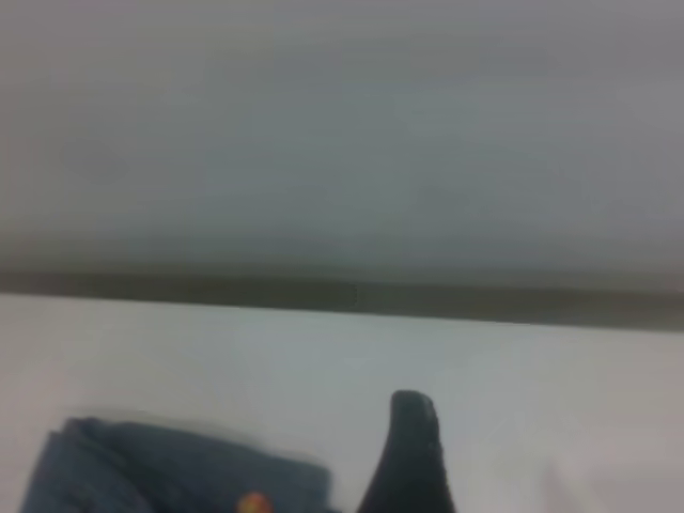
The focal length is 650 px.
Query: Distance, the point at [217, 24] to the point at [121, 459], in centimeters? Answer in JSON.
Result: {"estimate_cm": 37.3}
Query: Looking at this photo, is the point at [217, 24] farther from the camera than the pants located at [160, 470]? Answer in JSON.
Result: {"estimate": false}
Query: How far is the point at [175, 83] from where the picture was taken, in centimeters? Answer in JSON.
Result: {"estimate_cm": 46.8}
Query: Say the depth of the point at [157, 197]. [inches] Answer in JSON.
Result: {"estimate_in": 24.0}
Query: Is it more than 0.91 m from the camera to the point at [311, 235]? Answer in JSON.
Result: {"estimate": false}
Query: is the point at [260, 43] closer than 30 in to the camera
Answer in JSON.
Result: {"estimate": true}
